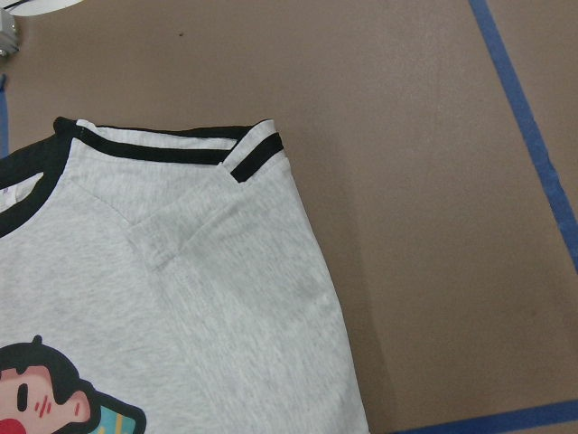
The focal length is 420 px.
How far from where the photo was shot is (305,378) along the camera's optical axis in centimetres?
25.5

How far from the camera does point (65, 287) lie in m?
0.32

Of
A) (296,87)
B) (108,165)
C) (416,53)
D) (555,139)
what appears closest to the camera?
(555,139)

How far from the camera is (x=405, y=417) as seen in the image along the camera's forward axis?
24.3 centimetres

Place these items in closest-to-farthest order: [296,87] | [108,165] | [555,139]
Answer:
[555,139] → [296,87] → [108,165]

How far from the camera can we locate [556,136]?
9.94 inches

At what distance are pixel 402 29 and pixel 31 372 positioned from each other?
14.69 inches

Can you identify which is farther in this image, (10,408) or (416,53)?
(10,408)

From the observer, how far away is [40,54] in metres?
0.38

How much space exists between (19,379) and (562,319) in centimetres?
37.5

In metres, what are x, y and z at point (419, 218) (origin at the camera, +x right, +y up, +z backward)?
(0.082, -0.002, -0.265)

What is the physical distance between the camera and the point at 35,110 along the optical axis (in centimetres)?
37.2

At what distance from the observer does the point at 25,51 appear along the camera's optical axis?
1.272 ft

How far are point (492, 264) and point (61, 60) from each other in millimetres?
388

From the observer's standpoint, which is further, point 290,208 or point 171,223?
point 171,223

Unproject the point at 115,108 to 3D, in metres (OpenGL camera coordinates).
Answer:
(-0.146, 0.089, -0.349)

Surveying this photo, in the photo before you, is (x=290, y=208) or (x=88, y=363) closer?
(x=290, y=208)

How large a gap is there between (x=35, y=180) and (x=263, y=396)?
0.855 ft

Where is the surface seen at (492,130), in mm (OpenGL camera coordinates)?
(128, 54, -263)

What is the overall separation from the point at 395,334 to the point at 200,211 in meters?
0.15

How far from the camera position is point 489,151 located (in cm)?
26.1

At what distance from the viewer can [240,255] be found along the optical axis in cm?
27.5

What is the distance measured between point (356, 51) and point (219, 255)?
0.17 metres
